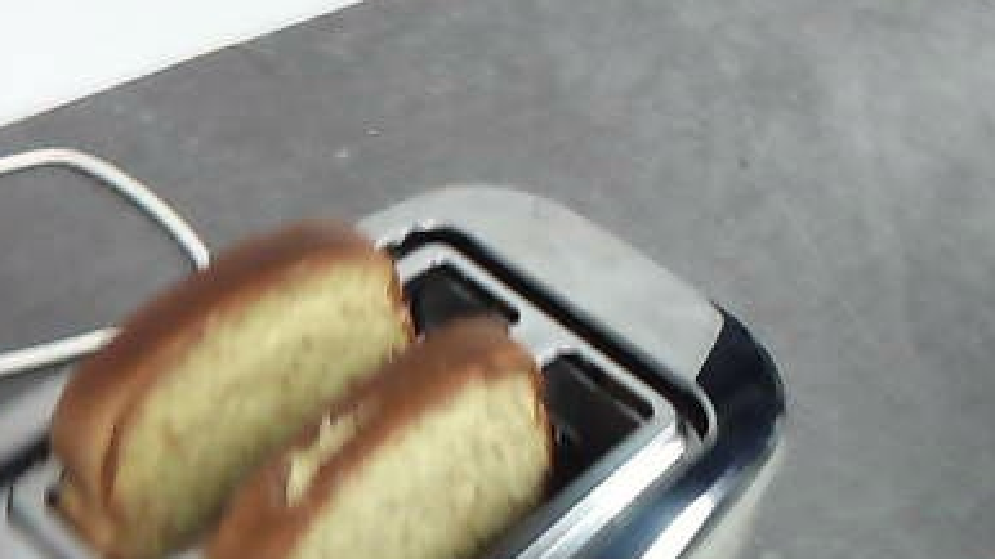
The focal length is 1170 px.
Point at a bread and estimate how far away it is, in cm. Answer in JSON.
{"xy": [243, 351], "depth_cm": 29.1}
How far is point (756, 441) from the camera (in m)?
0.34
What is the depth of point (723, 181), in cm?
75.4
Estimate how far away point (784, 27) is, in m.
0.91
